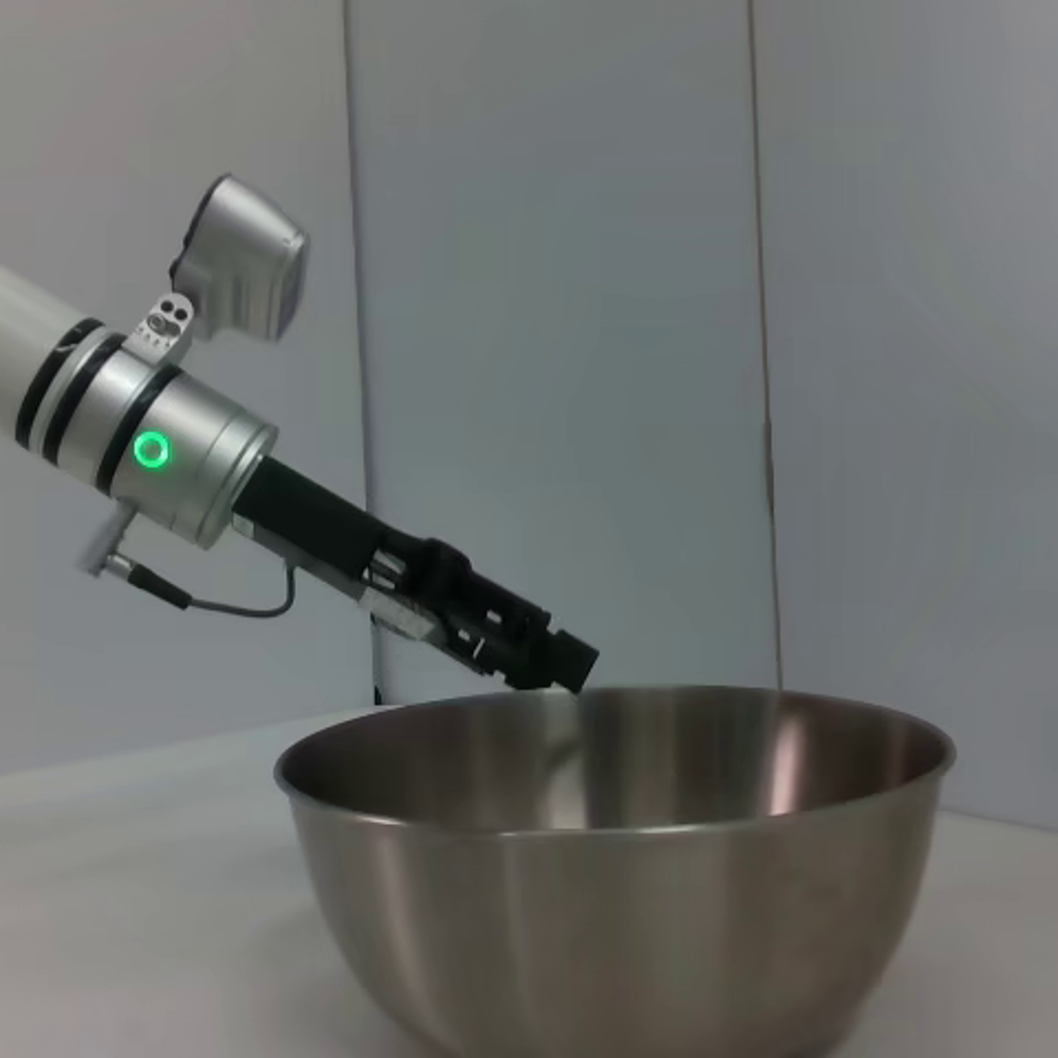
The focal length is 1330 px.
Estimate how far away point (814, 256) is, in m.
0.728
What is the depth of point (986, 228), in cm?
63.9
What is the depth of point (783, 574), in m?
0.760
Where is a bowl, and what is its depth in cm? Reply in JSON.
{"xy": [646, 871], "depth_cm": 34.6}
